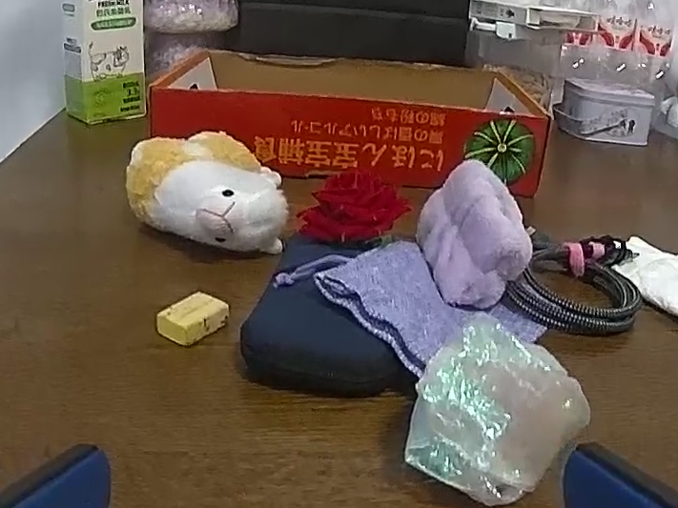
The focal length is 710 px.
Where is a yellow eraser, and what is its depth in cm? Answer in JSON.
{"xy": [190, 318], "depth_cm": 33.8}
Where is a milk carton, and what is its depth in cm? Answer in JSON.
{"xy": [102, 20], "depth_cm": 67.7}
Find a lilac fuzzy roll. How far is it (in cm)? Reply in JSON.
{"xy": [475, 230], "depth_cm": 36.4}
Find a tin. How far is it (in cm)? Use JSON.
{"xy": [607, 108], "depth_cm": 78.6}
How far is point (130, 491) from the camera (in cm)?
24.6
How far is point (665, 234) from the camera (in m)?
0.53
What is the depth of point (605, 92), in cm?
77.7
